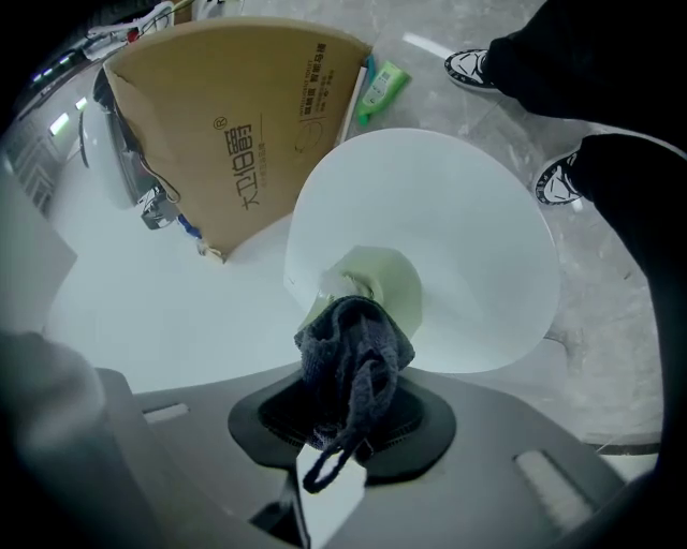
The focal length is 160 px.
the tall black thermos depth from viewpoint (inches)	No tall black thermos visible
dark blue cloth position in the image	column 353, row 355
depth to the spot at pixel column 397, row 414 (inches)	2.6
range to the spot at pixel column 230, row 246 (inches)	26.4
